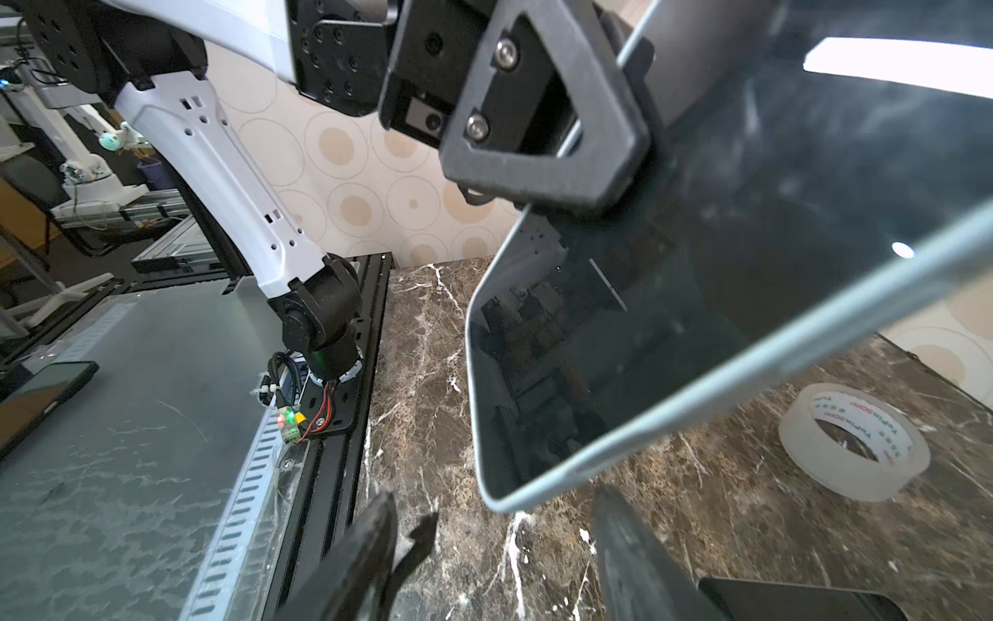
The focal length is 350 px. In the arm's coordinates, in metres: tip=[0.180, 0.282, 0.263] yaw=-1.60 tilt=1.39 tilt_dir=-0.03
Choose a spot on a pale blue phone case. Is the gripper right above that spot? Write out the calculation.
Pale blue phone case: pixel (753, 365)
Spot straight below the gripper: (492, 506)
Offset right in the picture ~ 0.036 m
Offset up in the picture ~ -0.013 m, after correcting for the viewing angle (in raw pixels, the point is above the landing spot)
Picture right, in the arm's axes = (cos(yaw), sin(yaw)) = (cos(-1.60), sin(-1.60)) = (-0.029, -1.000)
Picture up, in the arm's axes = (-sin(yaw), cos(yaw)) = (1.000, -0.029)
Move = offset right * picture right + offset up * picture up = 0.036 * (-0.029, -1.000) + (-0.013) * (1.000, -0.029) = (-0.014, -0.036) m
New position = tip + move = (0.180, 0.282) + (-0.014, -0.036) = (0.166, 0.246) m
Length of the move = sqrt((-0.014)**2 + (-0.036)**2) = 0.039 m
Lined up (within 0.02 m)? 0.039 >= 0.02, so no
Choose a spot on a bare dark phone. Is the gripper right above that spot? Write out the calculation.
Bare dark phone: pixel (779, 596)
Spot straight below the gripper: (492, 506)
Offset right in the picture ~ 0.220 m
Offset up in the picture ~ 0.042 m, after correcting for the viewing angle (in raw pixels, the point is below the landing spot)
Picture right, in the arm's axes = (cos(yaw), sin(yaw)) = (cos(-1.60), sin(-1.60)) = (-0.029, -1.000)
Picture up, in the arm's axes = (-sin(yaw), cos(yaw)) = (1.000, -0.029)
Move = offset right * picture right + offset up * picture up = 0.220 * (-0.029, -1.000) + 0.042 * (1.000, -0.029) = (0.036, -0.221) m
New position = tip + move = (0.180, 0.282) + (0.036, -0.221) = (0.216, 0.061) m
Length of the move = sqrt(0.036**2 + (-0.221)**2) = 0.224 m
Lined up (within 0.02 m)? 0.224 >= 0.02, so no
